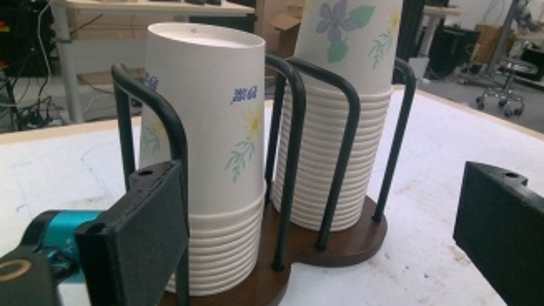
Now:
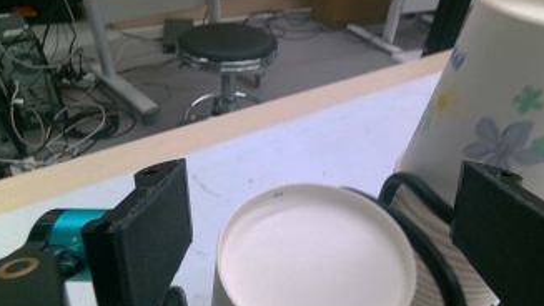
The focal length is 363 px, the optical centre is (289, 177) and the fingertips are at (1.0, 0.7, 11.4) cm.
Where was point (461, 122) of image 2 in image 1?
[313, 12]
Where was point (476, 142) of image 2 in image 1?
[321, 20]
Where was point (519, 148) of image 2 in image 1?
[343, 19]
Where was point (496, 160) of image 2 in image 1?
[333, 30]
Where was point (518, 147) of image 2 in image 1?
[342, 18]
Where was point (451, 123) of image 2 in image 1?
[309, 16]
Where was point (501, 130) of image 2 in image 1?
[332, 9]
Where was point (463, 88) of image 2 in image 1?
out of view
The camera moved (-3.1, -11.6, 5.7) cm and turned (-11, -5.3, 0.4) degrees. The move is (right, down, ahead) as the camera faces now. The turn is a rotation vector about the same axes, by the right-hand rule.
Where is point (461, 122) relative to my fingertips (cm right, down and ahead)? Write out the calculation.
Same point in image 1: (313, 12)
Lens distortion: small
With the camera's turn undone = (313, 12) rotated by (11, 5.3, -0.4) degrees = (350, -84)
Parallax in y = -84 − 122 = -206 px
Pixels from centre = -84 − 177 = -261 px
Depth = (focal length × move down − pixels from centre × move ahead) ÷ parallax = (363 × (-11.6) − (-261) × 5.7) ÷ (-206) = (-4210.8 − (-1487.7)) ÷ (-206) = -2723.1 ÷ (-206) = 13.2 cm
Right of the camera = (x − centre x) × depth ÷ focal length = (461 − 289) × 13.2 ÷ 363 = 6.3 cm
Down from the camera = (y − centre y) × depth ÷ focal length = (122 − 177) × 13.2 ÷ 363 = -2.0 cm
Offset = (right, down, depth) − fingertips = (6.3, -2.0, 13.2) − (1.0, 0.7, 11.4) = (5.3, -2.7, 1.8) cm
If I closed now, would that point be between the fingertips? no
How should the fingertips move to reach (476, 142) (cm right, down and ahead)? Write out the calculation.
Same point in image 1: (321, 20)
Lens distortion: small
With the camera's turn undone = (321, 20) rotated by (11, 5.3, -0.4) degrees = (359, -75)
Parallax in y = -75 − 142 = -217 px
Pixels from centre = -75 − 177 = -252 px
Depth = (focal length × move down − pixels from centre × move ahead) ÷ parallax = (363 × (-11.6) − (-252) × 5.7) ÷ (-217) = (-4210.8 − (-1436.4)) ÷ (-217) = -2774.4 ÷ (-217) = 12.8 cm
Right of the camera = (x − centre x) × depth ÷ focal length = (476 − 289) × 12.8 ÷ 363 = 6.6 cm
Down from the camera = (y − centre y) × depth ÷ focal length = (142 − 177) × 12.8 ÷ 363 = -1.2 cm
Offset = (right, down, depth) − fingertips = (6.6, -1.2, 12.8) − (1.0, 0.7, 11.4) = (5.6, -1.9, 1.4) cm
If I closed now, would that point be between the fingertips? no
